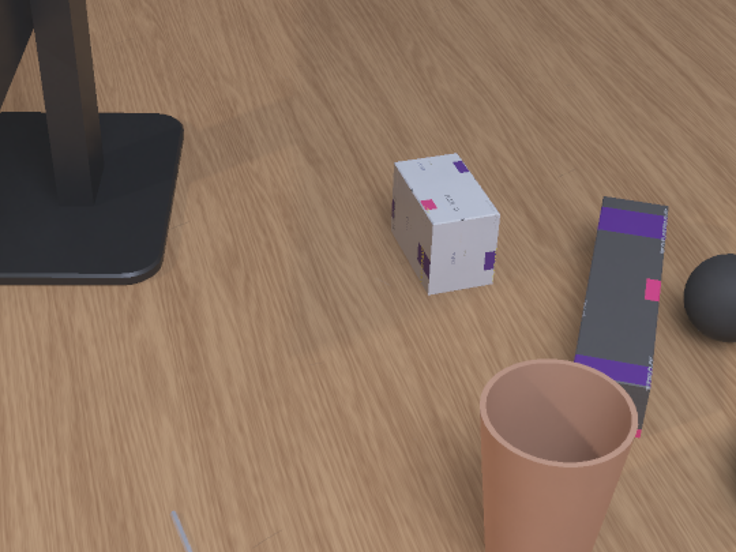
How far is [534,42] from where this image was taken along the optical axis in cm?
115.8

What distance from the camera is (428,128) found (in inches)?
40.48

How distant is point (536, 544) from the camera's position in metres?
0.622

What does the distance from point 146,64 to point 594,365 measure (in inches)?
21.48

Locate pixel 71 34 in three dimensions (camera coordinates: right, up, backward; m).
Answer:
(-0.194, 0.158, -0.826)

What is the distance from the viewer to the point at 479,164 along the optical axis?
38.84 inches

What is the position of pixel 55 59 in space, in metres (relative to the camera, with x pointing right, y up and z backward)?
(-0.207, 0.144, -0.836)

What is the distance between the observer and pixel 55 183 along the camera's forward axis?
3.052 ft

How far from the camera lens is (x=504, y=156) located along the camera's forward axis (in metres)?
0.997

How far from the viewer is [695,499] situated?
0.709 m

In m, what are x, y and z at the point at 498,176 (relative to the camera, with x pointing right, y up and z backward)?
(0.100, 0.077, -0.973)

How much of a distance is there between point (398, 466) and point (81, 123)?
335mm

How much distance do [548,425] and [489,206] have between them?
0.707 feet

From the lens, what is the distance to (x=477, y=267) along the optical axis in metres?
0.849

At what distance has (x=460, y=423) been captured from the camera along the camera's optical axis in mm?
753

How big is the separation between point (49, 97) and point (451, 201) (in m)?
0.280

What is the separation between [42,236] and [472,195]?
298mm
